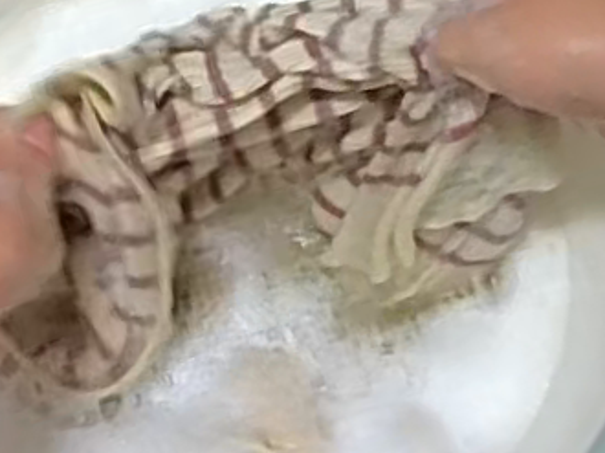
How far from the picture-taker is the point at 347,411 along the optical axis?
0.510 meters

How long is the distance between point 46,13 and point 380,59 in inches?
7.84

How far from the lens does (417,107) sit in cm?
45.6

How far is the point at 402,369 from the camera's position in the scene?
52.5cm

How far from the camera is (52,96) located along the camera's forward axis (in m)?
0.421

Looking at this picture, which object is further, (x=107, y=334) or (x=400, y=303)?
(x=400, y=303)

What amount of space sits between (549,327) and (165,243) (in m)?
0.180

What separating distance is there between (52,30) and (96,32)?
0.086ft

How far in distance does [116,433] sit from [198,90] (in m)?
0.159

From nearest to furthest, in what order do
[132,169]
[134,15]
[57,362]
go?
[132,169] < [57,362] < [134,15]

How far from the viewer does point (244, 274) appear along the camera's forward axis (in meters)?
0.538

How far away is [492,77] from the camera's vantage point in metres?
0.415

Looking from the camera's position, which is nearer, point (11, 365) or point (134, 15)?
point (11, 365)

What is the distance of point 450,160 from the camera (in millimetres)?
466

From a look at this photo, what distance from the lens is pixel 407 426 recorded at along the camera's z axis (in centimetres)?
51.0

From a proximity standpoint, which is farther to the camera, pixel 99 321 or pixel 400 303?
pixel 400 303

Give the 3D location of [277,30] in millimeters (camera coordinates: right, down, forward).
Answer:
(-10, -78, 458)

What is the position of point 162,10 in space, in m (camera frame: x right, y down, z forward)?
(-0.073, -0.113, 0.591)

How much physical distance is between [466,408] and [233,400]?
0.104 meters

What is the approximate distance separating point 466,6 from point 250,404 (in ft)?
0.639

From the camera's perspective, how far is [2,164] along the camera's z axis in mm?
417

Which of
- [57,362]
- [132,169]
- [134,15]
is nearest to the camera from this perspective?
[132,169]

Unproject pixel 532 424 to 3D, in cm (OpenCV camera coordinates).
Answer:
(10.0, 8.6, 50.7)
